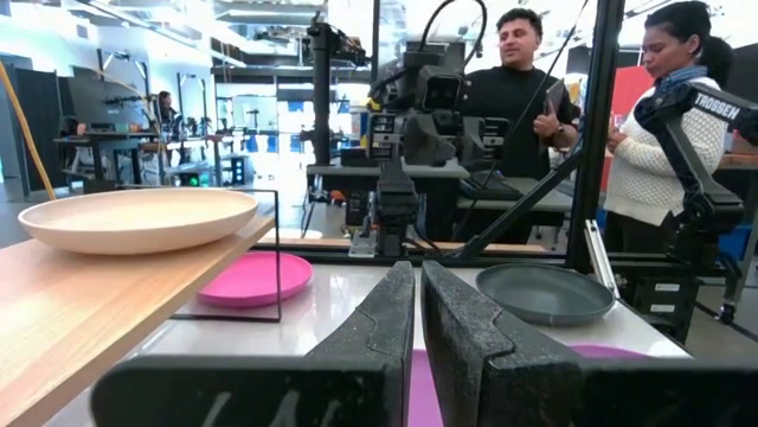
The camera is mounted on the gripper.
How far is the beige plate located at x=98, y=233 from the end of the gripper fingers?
Roughly 29.3 centimetres
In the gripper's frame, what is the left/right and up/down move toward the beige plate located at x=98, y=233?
22.9 centimetres left and 5.6 centimetres down
